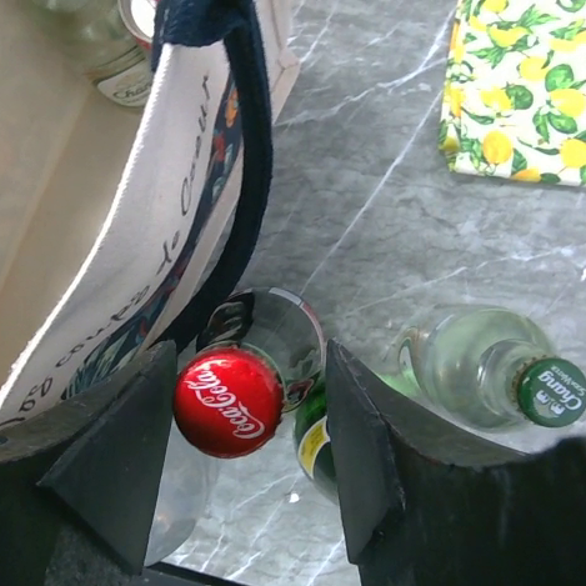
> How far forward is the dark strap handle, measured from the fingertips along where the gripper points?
39 mm
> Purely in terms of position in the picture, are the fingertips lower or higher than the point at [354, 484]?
Higher
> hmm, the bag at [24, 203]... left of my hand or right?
Left
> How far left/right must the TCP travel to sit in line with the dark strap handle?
13 mm left
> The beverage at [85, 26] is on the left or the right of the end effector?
Left
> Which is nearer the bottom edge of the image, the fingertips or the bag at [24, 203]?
The fingertips
